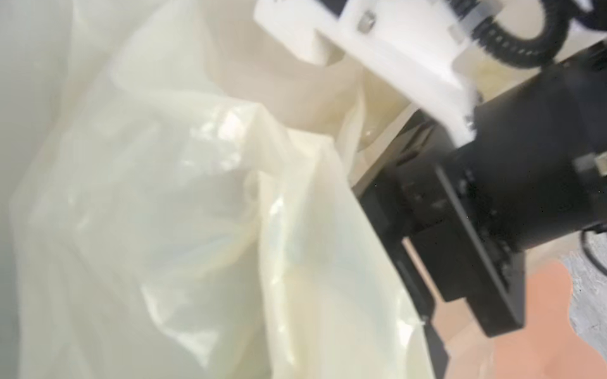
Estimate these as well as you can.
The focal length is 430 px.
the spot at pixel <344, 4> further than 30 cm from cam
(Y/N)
N
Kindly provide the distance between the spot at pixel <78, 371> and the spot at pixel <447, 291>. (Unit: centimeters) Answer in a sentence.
The Euclidean distance from the spot at pixel <78, 371> to the spot at pixel <447, 291> measures 9.4 cm.
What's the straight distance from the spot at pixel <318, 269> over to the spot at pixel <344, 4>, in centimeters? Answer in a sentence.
The real-world distance between the spot at pixel <318, 269> and the spot at pixel <344, 4> is approximately 8.1 cm.
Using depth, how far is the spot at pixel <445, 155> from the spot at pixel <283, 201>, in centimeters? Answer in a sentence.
Measured in 3D, the distance from the spot at pixel <445, 155> to the spot at pixel <283, 201> is 6.0 cm.
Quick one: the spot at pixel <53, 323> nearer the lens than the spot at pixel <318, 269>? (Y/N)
N
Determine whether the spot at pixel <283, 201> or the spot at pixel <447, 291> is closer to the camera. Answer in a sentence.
Checking the spot at pixel <283, 201> against the spot at pixel <447, 291>, the one with less depth is the spot at pixel <283, 201>.
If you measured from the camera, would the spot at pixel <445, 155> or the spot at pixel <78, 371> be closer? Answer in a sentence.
Between the spot at pixel <445, 155> and the spot at pixel <78, 371>, the one closer to the camera is the spot at pixel <78, 371>.
